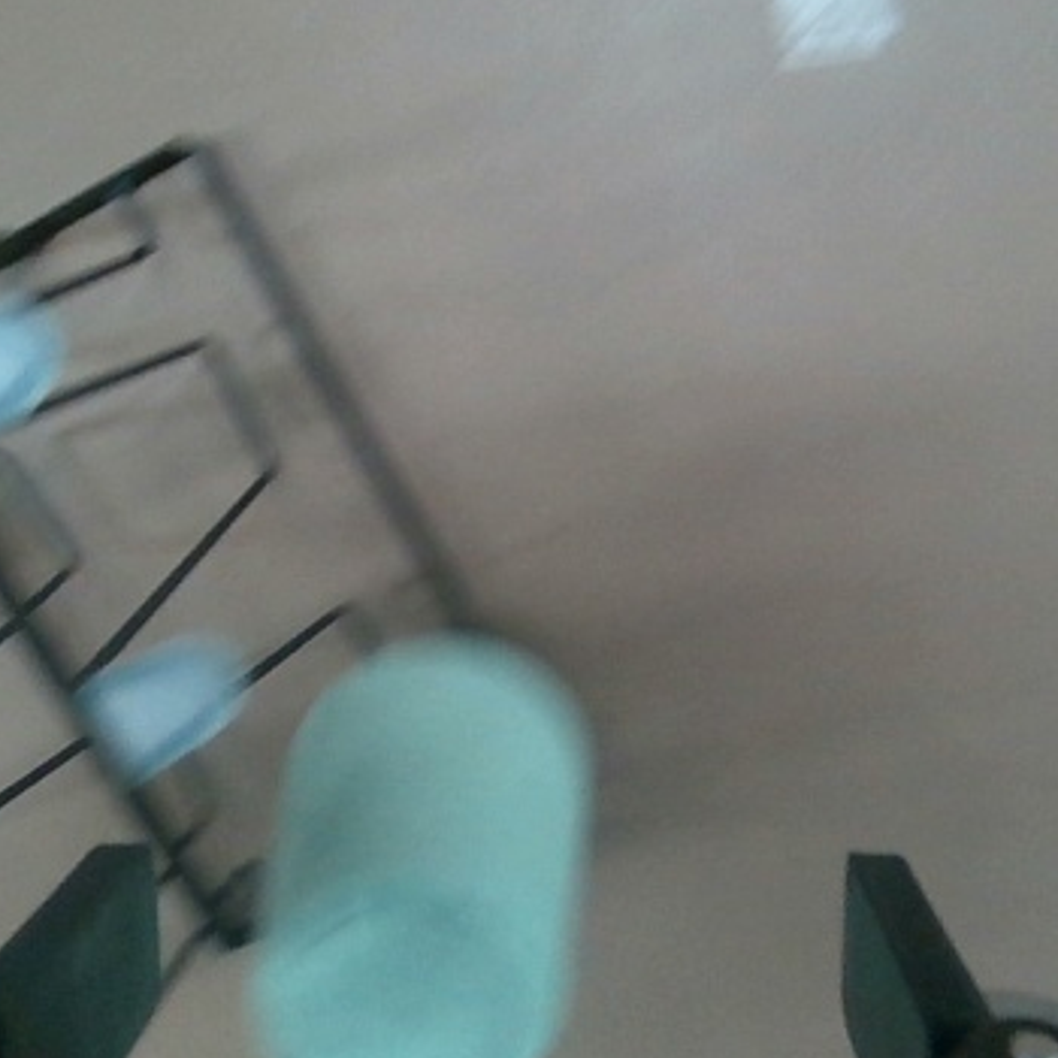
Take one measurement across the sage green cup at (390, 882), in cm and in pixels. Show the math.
True size ≈ 7.0 cm
Edge pixels: (266, 869), (579, 902)
Size in the image = √((579 − 266)² + (902 − 869)²) = 315 px
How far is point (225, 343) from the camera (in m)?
0.349
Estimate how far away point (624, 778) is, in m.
0.369
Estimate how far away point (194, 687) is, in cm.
21.6
